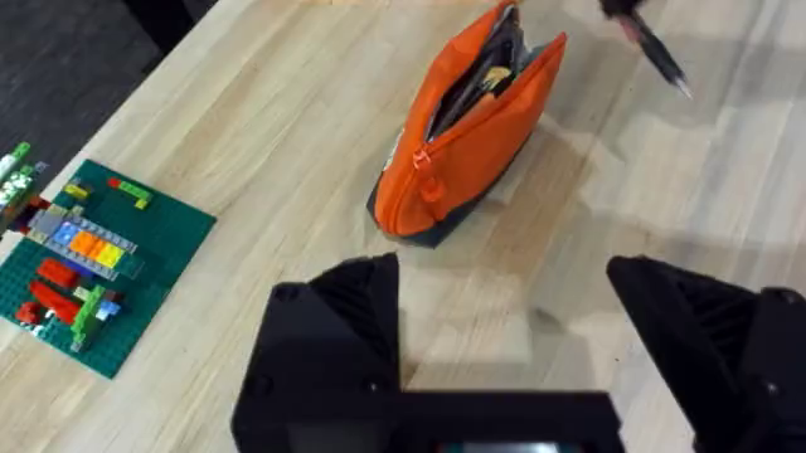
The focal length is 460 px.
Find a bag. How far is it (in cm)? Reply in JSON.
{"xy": [496, 112], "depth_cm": 34.7}
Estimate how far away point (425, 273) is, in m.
0.402
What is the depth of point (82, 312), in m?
0.373
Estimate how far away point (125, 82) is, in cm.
161.4
